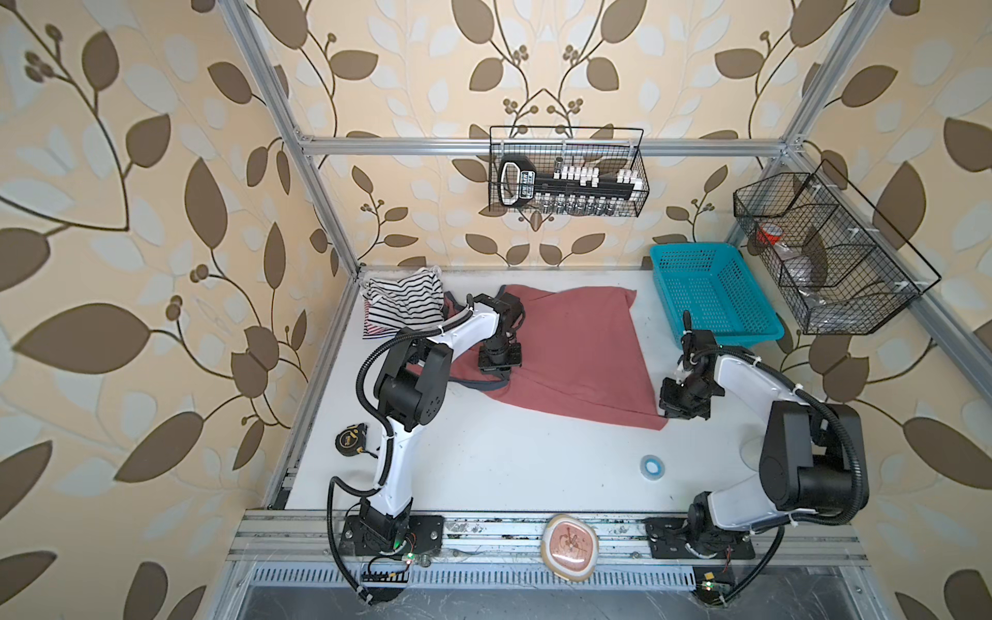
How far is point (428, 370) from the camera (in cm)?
55.7
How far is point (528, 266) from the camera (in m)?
1.264
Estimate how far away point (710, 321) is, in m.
1.102
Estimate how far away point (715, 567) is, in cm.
72.9
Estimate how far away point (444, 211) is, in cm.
110.2
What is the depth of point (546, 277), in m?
1.224
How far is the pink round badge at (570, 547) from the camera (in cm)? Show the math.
True span ≈ 11.0 cm
Edge pixels: (540, 547), (599, 547)
Span in the image = 599 - 540 = 59 px
Focal length ≈ 380 px
Distance = focal length × true span / span in the image = 380 × 11.0 / 59 = 70.8 cm
